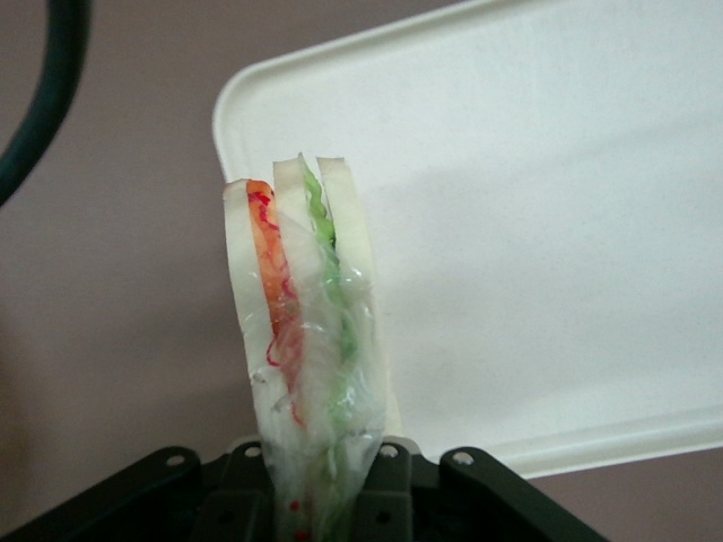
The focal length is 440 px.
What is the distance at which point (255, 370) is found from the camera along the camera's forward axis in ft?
0.400

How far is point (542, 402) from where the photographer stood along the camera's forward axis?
0.264m

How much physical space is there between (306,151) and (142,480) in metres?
0.190

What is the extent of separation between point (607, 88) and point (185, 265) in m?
0.260

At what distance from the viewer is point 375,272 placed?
0.847 feet

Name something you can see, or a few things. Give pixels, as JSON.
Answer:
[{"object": "clear-wrapped triangular white-bread sandwich", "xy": [305, 338]}]

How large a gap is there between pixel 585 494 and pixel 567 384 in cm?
7.6

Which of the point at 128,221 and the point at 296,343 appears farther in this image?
the point at 128,221

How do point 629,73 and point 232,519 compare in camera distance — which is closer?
point 232,519

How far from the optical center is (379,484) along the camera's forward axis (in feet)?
0.333

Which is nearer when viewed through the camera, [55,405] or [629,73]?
[629,73]

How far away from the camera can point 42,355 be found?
0.289m

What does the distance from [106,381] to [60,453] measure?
2.63 inches

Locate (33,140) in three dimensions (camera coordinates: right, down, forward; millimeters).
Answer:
(-200, -83, 264)

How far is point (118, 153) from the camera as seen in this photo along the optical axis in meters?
0.261

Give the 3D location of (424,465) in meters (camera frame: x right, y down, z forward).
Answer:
(0.016, 0.050, 0.116)

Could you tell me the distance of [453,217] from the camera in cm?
25.0

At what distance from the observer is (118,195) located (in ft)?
0.871
